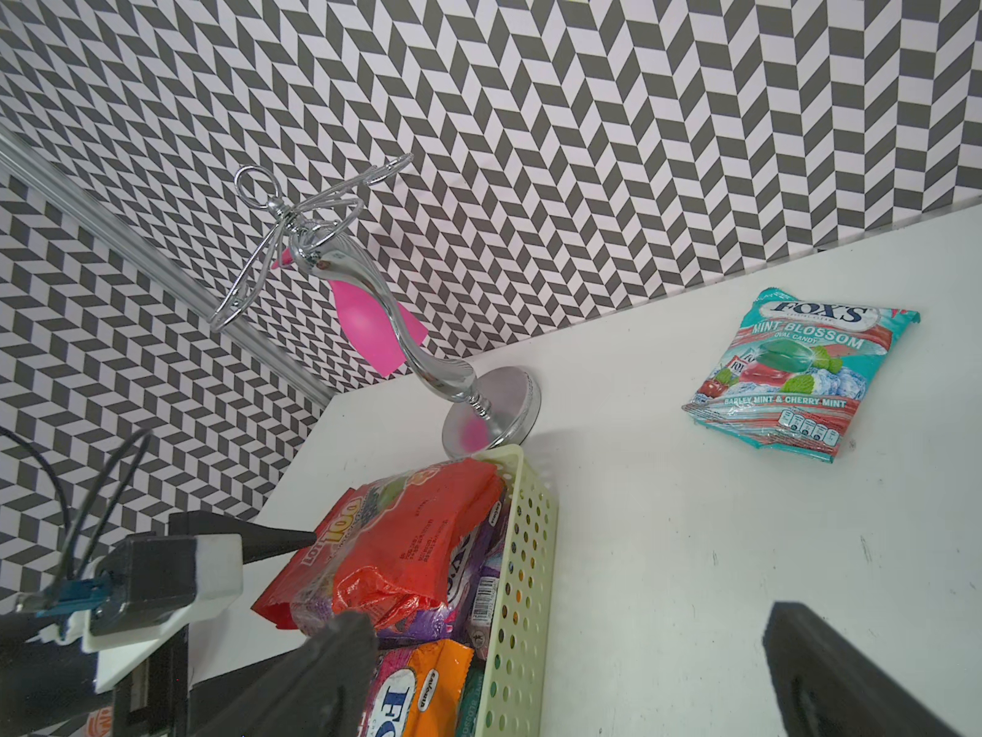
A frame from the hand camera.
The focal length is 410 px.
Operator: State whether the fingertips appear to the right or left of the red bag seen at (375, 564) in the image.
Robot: right
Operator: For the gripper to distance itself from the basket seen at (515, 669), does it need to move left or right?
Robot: right
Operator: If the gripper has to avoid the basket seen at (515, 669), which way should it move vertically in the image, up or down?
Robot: up
